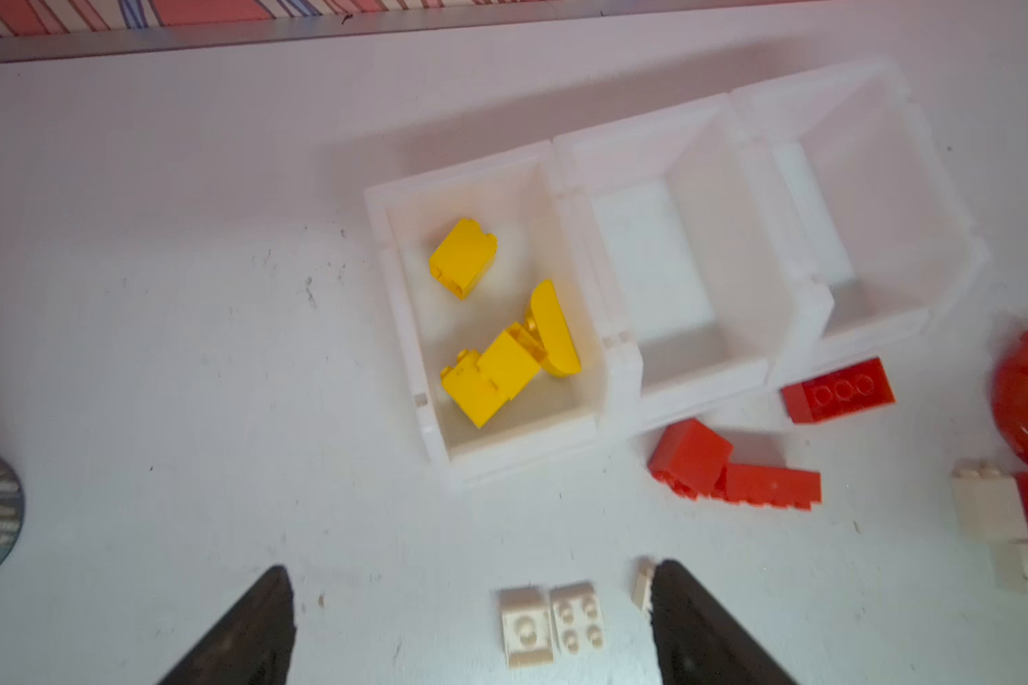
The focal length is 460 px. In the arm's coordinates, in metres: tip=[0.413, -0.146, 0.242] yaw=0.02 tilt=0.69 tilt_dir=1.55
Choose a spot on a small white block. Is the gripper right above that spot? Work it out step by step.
Small white block: pixel (578, 616)
Going straight down, the gripper lands at: (449, 490)
Error right in the image ~ 0.086 m
Error up in the image ~ -0.076 m
Image right, in the arm's axes = (cos(yaw), sin(yaw)) = (cos(0.02), sin(0.02)) = (1.000, 0.020)
Image up, in the arm's axes = (-sin(yaw), cos(yaw)) = (-0.020, 1.000)
Move = error right * image right + error up * image up = 0.086 * (1.000, 0.020) + (-0.076) * (-0.020, 1.000) = (0.088, -0.074) m
Goal = tip + move = (0.413, -0.146) + (0.088, -0.074) = (0.501, -0.220) m
Distance to move = sqrt(0.088**2 + (-0.074)**2) = 0.115 m
Lined up (within 0.02 m)? 0.115 >= 0.02, so no
